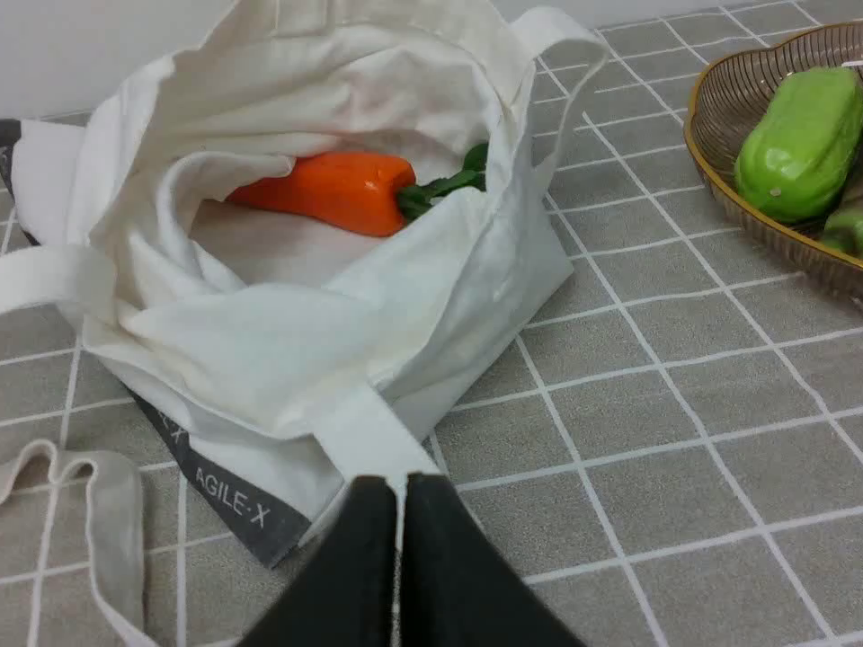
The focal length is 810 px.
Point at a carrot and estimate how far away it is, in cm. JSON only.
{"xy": [352, 190], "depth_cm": 39.0}
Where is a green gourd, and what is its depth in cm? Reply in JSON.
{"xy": [792, 167], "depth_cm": 36.2}
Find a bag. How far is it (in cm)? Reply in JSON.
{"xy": [296, 338], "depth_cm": 27.3}
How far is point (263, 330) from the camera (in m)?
0.273
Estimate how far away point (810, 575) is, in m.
0.257
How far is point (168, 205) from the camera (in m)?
0.323
